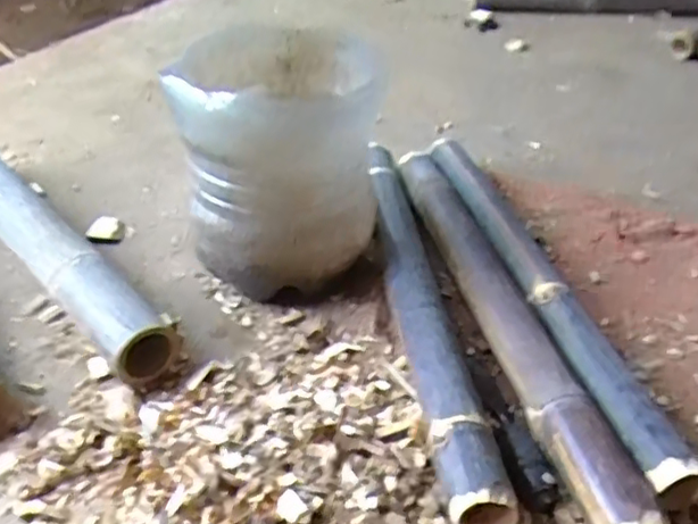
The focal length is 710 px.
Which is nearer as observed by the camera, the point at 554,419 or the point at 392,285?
the point at 554,419

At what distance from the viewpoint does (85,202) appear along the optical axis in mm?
1083

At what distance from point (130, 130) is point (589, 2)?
1006 mm

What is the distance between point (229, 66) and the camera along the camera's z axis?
951 millimetres

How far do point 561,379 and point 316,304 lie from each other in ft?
1.030

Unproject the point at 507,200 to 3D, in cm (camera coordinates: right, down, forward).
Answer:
(23.1, -8.9, 104.3)

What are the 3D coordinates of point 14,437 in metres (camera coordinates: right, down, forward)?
(-0.335, 0.175, 0.708)

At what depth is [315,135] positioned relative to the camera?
2.499ft

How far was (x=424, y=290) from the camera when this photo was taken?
2.578 ft

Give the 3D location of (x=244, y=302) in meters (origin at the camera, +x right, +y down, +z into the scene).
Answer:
(-0.129, 0.051, 0.879)

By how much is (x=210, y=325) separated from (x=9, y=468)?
268 mm

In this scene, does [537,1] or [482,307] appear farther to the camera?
[537,1]

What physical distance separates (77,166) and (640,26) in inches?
41.93

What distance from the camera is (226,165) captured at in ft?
2.522

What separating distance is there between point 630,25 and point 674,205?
56.8 centimetres

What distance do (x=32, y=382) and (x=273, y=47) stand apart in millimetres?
506

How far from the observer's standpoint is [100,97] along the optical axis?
4.625 feet

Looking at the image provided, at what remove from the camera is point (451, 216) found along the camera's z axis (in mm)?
927

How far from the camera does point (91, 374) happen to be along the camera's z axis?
2.562 feet

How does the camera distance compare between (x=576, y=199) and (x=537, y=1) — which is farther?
(x=537, y=1)

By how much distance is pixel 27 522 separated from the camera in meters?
0.634

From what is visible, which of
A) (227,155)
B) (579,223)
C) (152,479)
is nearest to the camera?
(152,479)

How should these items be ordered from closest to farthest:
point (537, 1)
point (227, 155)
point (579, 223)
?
1. point (227, 155)
2. point (579, 223)
3. point (537, 1)
